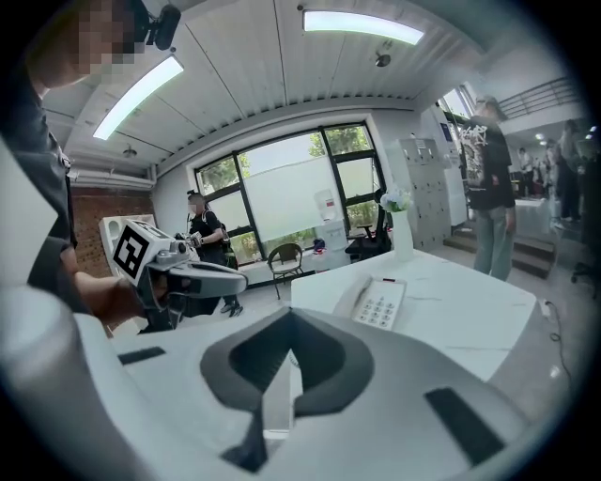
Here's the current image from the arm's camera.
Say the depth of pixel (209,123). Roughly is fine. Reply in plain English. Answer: Measured from the camera, pixel (209,123) is 1.7m away.
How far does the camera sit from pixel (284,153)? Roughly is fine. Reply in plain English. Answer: The camera depth at pixel (284,153) is 2.4m.
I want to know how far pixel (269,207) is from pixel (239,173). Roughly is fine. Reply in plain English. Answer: A straight line from pixel (269,207) to pixel (239,173) would be 0.9m long.
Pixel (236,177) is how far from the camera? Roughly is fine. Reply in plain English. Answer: The camera is separated from pixel (236,177) by 2.5m.
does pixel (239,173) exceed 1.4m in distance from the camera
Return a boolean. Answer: true
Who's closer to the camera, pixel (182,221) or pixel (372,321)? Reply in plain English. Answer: Pixel (182,221) and pixel (372,321) differ in depth, and the closer of them is pixel (372,321).
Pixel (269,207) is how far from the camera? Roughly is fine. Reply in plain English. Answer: The estimated depth of pixel (269,207) from the camera is 2.5m.
